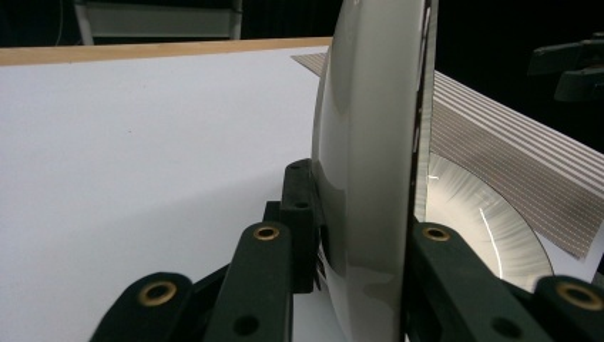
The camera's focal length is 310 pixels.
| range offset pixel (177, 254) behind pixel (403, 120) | 139 millimetres. |
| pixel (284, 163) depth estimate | 299 millimetres. |
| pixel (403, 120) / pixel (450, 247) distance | 30 millimetres. |
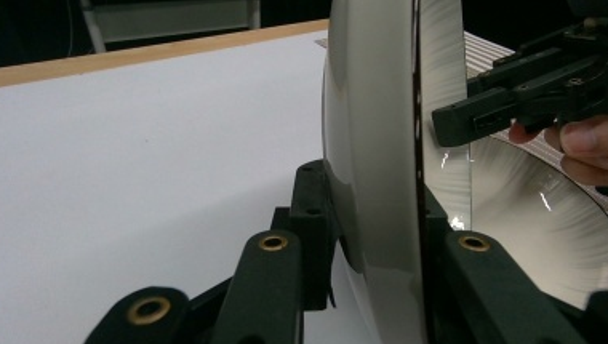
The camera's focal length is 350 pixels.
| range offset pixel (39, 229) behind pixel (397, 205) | 162 millimetres. |
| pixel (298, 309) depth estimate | 55 millimetres. |
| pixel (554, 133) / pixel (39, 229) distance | 327 millimetres. |
